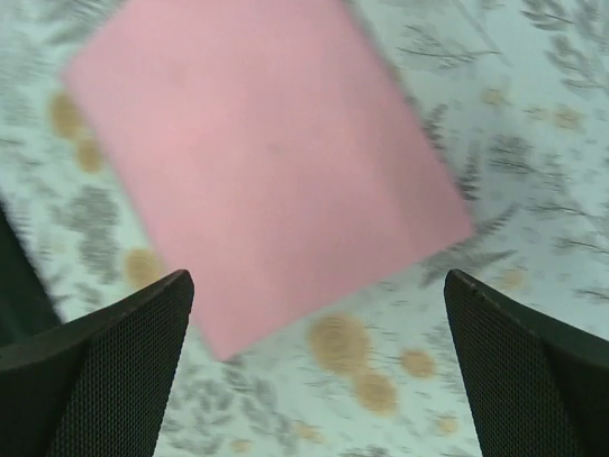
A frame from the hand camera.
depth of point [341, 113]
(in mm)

282 mm

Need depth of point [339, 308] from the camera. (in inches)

12.0 in

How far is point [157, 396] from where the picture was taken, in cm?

12.0 cm

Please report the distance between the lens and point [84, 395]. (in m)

0.085 m

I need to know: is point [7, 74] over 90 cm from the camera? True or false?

false

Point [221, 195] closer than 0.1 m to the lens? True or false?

false

